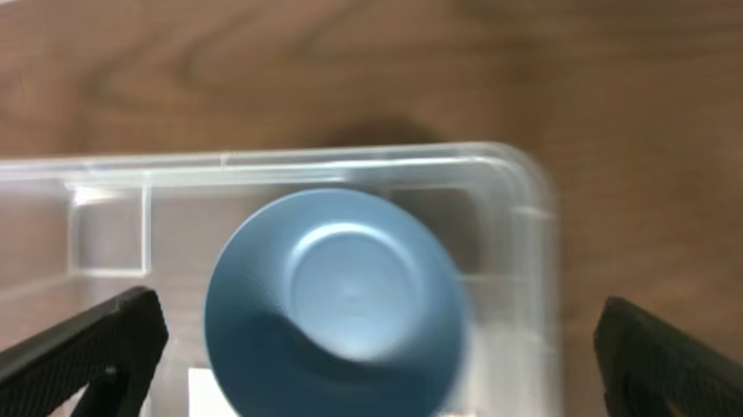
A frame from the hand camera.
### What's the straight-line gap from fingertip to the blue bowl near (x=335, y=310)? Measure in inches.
about 9.8 inches

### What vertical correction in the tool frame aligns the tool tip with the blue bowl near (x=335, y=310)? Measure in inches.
down 6.5 inches

